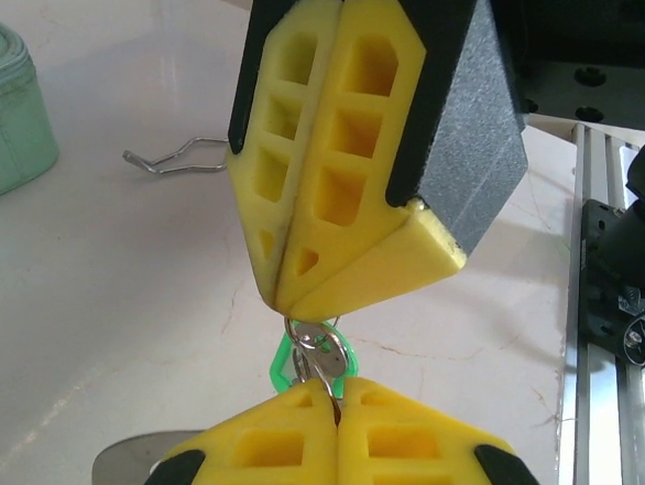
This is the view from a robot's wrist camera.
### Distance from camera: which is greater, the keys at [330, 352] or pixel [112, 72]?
Pixel [112, 72].

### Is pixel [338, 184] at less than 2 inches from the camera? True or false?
False.

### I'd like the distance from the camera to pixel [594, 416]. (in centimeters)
About 28.3 centimeters.

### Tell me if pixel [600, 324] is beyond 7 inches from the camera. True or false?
True.

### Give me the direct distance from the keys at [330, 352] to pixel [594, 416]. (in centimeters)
About 27.5 centimeters.

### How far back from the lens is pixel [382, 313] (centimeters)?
About 30.8 centimeters.

